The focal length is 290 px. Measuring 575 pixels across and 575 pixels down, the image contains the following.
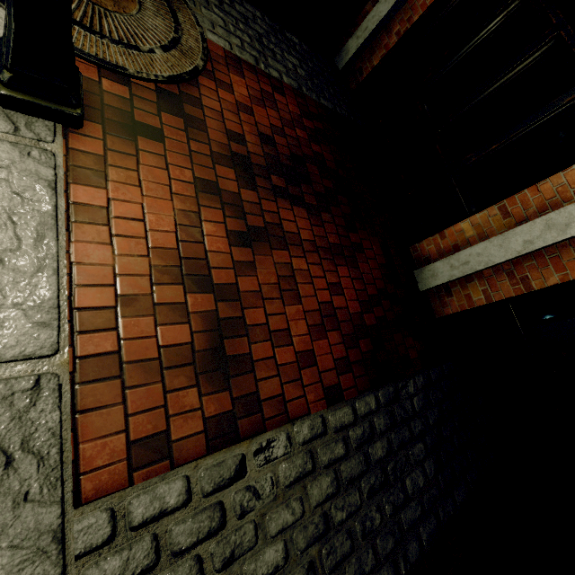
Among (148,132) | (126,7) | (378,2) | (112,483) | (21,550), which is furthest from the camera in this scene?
(378,2)

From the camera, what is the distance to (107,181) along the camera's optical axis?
183 centimetres

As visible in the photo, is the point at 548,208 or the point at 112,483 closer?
the point at 112,483

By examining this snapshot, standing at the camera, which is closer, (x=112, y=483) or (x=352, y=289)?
(x=112, y=483)

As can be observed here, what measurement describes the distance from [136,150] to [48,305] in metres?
1.24

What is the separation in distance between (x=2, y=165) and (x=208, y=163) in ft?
4.23

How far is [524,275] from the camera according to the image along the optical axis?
3152 millimetres

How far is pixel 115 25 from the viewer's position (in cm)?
227

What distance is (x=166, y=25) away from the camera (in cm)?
263

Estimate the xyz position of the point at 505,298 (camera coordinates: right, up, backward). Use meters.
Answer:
(2.51, -0.13, -3.32)

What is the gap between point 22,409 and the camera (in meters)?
1.23

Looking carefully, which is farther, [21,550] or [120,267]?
[120,267]

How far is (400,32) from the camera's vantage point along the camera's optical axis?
4.23 meters

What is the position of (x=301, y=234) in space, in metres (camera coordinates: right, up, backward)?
(0.14, 0.51, -2.79)

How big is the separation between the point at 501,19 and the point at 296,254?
3915mm

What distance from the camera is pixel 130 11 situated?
243 cm

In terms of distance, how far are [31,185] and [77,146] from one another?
0.41m

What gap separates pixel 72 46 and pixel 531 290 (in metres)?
4.31

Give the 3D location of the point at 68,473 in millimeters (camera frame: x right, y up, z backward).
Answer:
(-948, -808, -1246)

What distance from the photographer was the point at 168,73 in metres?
2.44

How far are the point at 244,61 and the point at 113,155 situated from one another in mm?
2283

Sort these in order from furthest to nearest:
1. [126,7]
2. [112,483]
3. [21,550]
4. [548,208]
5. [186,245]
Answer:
[548,208]
[126,7]
[186,245]
[112,483]
[21,550]

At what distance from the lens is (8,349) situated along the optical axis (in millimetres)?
1271
